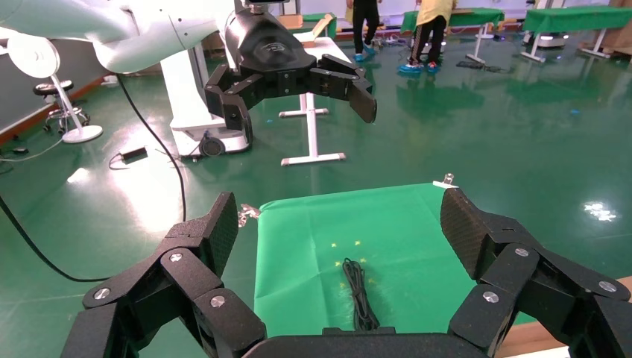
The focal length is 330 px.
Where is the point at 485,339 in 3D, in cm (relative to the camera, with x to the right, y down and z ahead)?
(3.5, 3.3, 6.8)

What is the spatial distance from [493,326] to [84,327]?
0.307ft

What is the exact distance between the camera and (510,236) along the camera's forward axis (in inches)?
4.27

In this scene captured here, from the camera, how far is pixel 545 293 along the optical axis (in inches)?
3.63

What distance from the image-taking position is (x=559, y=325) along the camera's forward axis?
93mm

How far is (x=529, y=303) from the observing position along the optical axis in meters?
0.10

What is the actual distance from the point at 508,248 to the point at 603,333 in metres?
0.03

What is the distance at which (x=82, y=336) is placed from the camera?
7.3 centimetres

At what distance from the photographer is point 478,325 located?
72 millimetres

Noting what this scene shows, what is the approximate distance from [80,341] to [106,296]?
0.01 m

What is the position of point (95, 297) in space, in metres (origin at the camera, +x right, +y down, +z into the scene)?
(-0.059, 0.031, 0.085)

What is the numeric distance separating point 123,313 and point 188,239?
3.0 cm

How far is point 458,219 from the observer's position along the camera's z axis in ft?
0.43

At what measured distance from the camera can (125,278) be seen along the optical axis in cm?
9.3

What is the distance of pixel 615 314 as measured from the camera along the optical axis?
77 millimetres

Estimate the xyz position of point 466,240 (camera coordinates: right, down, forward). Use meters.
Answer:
(0.057, 0.022, 0.125)
